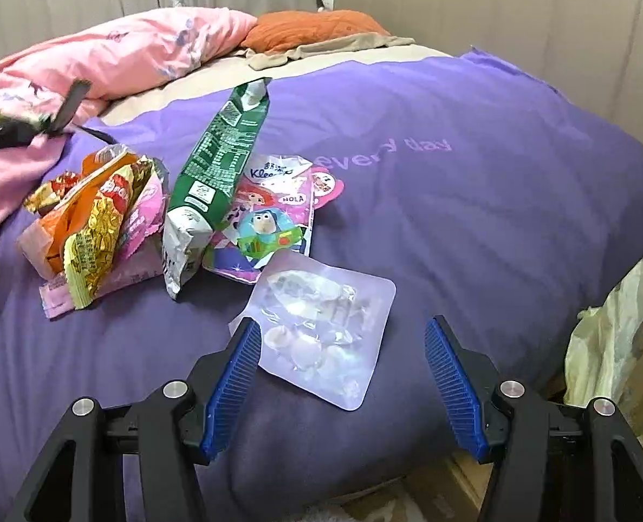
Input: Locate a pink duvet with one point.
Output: [136, 49]
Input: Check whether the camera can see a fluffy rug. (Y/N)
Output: N
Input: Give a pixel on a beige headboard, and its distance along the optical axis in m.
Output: [531, 1], 0.45 metres
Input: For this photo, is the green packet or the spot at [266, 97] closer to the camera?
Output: green packet
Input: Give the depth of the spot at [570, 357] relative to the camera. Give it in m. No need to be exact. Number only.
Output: 0.17
